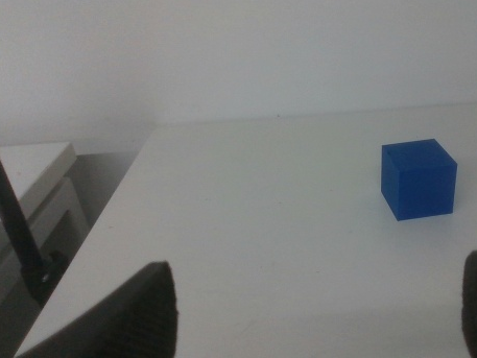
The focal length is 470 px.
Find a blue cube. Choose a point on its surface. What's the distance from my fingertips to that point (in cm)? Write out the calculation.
Where the fingertips would meet: pixel (323, 293), depth ≈ 11.9 cm
Blue cube: pixel (418, 164), depth ≈ 39.7 cm
Forward = object depth - fingertip depth = 39.7 - 11.9 = 27.8 cm
Right of the fingertips ≈ 8.9 cm
Down from the fingertips ≈ -3.6 cm
Distance = √(forward² + right² + down²) = √(27.8² + 8.9² + (-3.6)²) = 29.4 cm
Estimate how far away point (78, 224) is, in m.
0.602
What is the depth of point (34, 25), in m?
0.573
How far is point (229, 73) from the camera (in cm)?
60.7
